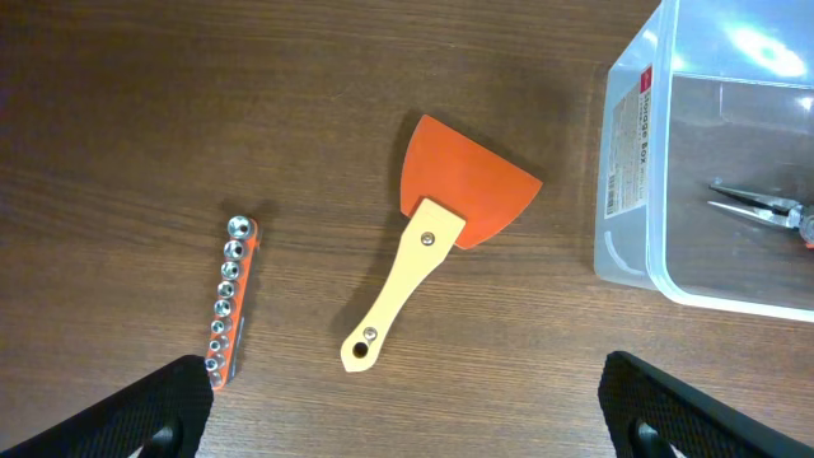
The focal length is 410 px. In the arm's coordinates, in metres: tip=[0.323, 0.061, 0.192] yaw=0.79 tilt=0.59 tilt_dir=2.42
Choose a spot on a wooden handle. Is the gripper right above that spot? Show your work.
Wooden handle: at (410, 270)
Spot straight below the gripper: (415, 316)
Gap right in the image ≈ -0.003 m
Gap up in the image ≈ 0.032 m
Image right, in the arm's axes = (cos(yaw), sin(yaw)) = (cos(0.79), sin(0.79)) = (0.704, 0.710)
Image up, in the arm's axes = (-sin(yaw), cos(yaw)) = (-0.710, 0.704)
Move = gap right × image right + gap up × image up = -0.003 × (0.704, 0.710) + 0.032 × (-0.710, 0.704) = (-0.025, 0.020) m
Target = tip + move = (0.323, 0.061) + (-0.025, 0.020) = (0.298, 0.081) m
Length of the move = √((-0.025)² + 0.020²) = 0.032 m
Lined up (within 0.02 m)? 0.032 ≥ 0.02, so no
